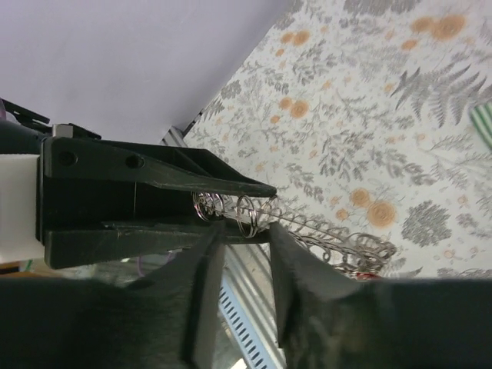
Question: How far laterally do the gripper fingers have to travel to be aligned with the cloth located at <342, 113>? In m, please.
Answer: 0.165 m to the right

Question: I need the approach-axis distance from the fingertips to the cloth located at <342, 113>. In m, please.
Answer: 0.360 m

